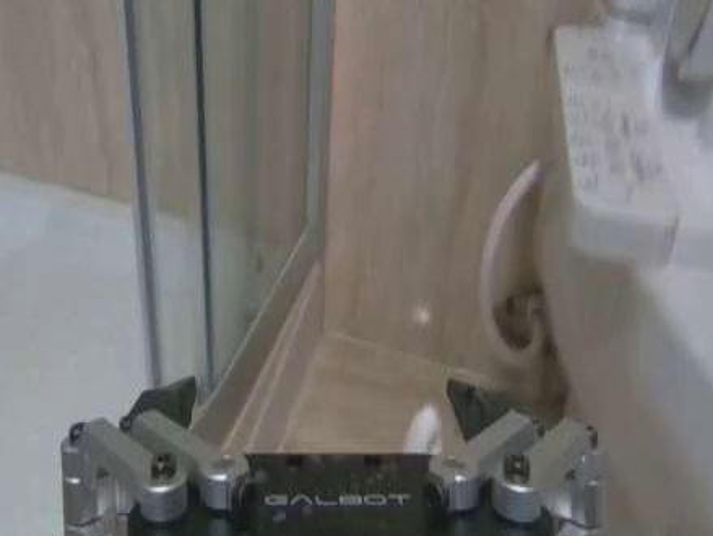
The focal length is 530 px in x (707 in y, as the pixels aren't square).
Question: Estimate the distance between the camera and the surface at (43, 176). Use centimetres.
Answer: 100.5 centimeters

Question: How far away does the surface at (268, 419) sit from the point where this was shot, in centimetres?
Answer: 79.0 centimeters

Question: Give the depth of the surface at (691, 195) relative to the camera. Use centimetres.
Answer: 47.4 centimeters

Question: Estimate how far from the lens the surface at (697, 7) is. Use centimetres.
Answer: 45.8 centimeters

